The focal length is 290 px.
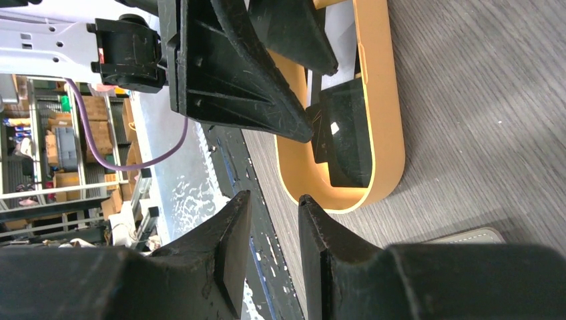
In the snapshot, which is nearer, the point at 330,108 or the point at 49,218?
the point at 330,108

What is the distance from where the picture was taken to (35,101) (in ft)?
11.199

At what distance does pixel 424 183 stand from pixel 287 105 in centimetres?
10.9

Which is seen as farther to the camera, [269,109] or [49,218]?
[49,218]

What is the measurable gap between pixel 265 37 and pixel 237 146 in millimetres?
208

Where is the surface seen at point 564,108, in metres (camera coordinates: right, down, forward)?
(0.137, -0.027, 0.138)

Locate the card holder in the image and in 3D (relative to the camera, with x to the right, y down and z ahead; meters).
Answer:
[467,235], at (0.107, 0.041, 0.162)

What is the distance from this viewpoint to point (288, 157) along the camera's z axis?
25.5cm

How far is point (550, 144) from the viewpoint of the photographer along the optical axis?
143mm

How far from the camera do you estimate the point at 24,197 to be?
2.976m

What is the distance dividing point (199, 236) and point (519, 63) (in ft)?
0.584

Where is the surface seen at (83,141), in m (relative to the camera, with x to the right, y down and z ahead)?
(-2.397, -0.278, 3.499)

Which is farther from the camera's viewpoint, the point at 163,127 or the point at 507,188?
the point at 163,127

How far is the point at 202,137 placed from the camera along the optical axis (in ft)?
1.605

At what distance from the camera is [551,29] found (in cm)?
13.8

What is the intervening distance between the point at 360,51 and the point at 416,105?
5.6 cm

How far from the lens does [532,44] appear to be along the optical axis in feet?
0.474

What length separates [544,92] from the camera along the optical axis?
14.3 cm
